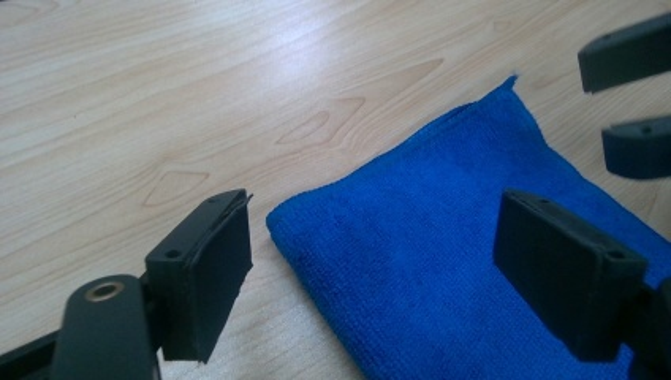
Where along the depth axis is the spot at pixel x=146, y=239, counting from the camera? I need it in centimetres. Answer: 14.6 centimeters
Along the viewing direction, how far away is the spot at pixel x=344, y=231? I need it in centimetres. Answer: 14.4 centimeters
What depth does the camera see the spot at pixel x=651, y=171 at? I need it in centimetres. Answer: 12.1 centimeters
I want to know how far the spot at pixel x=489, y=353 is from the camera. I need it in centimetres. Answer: 13.2 centimeters
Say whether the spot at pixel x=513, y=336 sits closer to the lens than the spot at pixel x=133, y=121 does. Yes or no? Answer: yes
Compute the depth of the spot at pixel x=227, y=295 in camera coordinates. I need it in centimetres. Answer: 8.1 centimeters
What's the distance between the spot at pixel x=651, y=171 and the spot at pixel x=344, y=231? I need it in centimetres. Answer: 11.3 centimeters
